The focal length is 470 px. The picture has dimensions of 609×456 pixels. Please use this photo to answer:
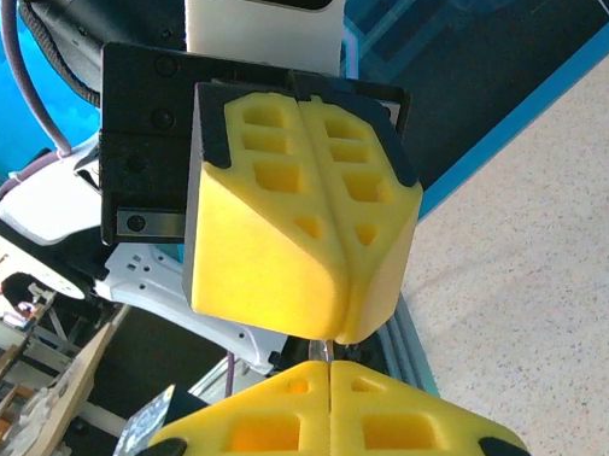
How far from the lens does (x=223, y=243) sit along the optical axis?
0.307ft

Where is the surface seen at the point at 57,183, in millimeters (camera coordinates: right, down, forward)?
(-188, -34, 365)

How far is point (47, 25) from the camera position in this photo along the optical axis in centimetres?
19.5

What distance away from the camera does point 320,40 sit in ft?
0.463

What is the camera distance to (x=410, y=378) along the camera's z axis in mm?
538

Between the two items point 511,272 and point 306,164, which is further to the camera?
point 511,272

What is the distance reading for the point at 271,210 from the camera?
89 millimetres

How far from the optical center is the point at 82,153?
0.334 m

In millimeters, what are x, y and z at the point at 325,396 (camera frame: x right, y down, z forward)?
(3, 27, 76)

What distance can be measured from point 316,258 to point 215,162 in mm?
30

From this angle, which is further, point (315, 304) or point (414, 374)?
point (414, 374)

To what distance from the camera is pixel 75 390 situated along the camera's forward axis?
192.6cm

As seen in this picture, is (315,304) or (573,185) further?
(573,185)

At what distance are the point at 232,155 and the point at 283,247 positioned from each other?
2.5 centimetres

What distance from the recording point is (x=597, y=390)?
0.372 m

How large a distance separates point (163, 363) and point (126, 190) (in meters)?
2.297

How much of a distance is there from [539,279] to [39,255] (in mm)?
487

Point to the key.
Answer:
(325, 348)
